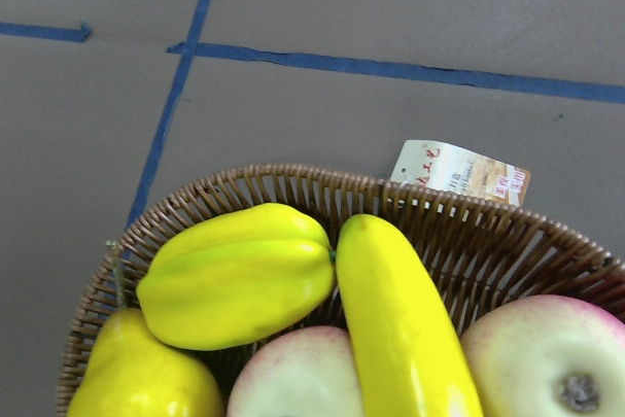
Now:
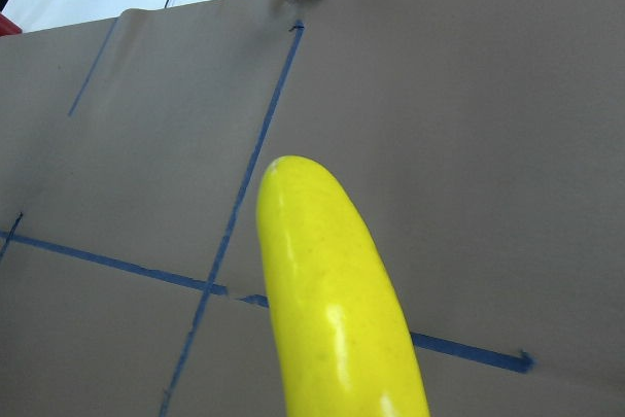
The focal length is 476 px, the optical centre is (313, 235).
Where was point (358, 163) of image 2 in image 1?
out of view
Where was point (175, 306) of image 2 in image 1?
out of view
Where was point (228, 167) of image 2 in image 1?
out of view
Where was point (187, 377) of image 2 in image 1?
out of view
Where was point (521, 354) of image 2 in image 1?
[81, 26]
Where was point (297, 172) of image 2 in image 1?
moved
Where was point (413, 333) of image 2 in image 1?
[1, 23]
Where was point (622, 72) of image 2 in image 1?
out of view
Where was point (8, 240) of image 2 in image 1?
out of view
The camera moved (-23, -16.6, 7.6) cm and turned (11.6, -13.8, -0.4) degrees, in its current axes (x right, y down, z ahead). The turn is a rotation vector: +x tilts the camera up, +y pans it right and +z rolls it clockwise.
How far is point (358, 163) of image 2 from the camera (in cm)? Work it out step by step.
In image 1: out of view, so can't triangulate
Depth ≈ 46.5 cm
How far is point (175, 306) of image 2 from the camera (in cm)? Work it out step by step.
In image 1: out of view, so can't triangulate
Depth ≈ 50.4 cm
